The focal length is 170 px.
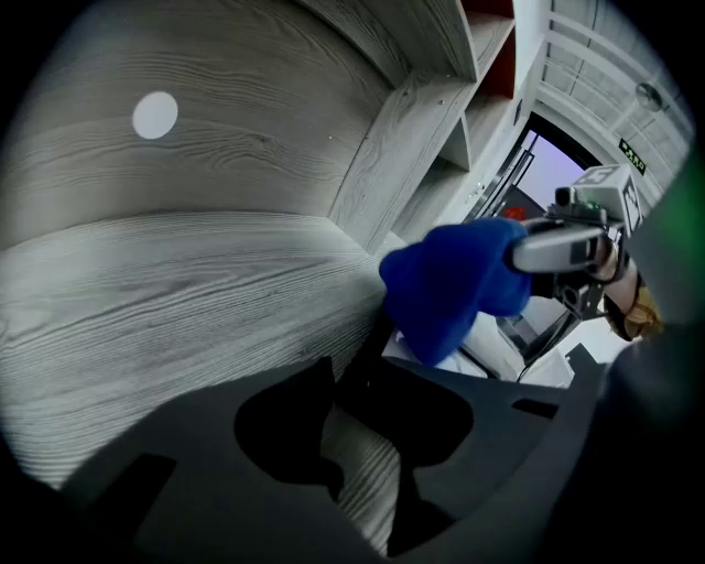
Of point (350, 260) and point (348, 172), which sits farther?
point (348, 172)

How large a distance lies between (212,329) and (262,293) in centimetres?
4.9

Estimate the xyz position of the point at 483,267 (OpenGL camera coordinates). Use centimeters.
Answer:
(9.8, 1.1, -10.6)

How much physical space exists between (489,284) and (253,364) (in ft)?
0.576

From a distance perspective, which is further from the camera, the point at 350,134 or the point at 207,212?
the point at 350,134

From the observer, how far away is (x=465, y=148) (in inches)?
9.28

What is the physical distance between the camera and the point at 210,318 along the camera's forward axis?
91 mm

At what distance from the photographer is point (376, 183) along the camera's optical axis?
25.4 centimetres

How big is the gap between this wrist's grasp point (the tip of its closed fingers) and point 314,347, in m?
0.037

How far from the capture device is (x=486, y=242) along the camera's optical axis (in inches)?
4.21

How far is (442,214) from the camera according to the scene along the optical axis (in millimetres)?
423

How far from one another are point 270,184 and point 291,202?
0.050 meters

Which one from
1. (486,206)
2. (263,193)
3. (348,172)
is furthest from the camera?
(486,206)

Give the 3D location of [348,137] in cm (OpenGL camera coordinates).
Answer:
(-0.6, 24.4, -22.7)

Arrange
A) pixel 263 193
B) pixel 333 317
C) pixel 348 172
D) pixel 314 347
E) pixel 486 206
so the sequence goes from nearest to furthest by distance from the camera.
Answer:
pixel 314 347
pixel 333 317
pixel 263 193
pixel 348 172
pixel 486 206

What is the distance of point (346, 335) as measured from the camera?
138 mm

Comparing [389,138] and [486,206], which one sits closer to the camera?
[389,138]

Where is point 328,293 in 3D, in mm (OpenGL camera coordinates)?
(-24, -12, -167)

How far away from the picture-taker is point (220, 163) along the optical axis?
0.145m

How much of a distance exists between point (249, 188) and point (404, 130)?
0.822ft

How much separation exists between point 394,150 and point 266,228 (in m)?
0.230

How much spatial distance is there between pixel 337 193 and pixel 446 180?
0.321 meters

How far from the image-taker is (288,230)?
224mm

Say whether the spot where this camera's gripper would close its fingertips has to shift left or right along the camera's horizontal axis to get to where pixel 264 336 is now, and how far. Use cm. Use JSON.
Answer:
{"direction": "left", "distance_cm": 6.8}

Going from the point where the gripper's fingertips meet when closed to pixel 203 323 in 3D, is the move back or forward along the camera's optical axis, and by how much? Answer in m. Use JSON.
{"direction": "back", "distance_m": 0.024}

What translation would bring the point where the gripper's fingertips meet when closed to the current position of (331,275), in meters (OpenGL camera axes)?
(-0.033, 0.060, -0.081)

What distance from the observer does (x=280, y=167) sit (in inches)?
7.95
